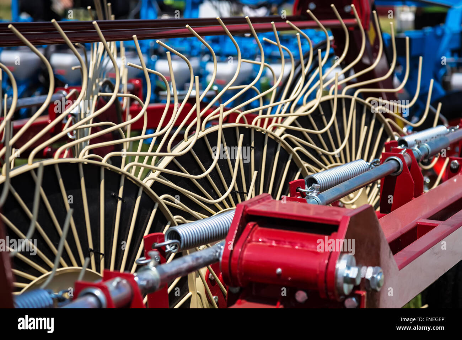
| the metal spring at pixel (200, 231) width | 0.06 m |
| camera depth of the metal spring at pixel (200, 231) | 2.10 m |
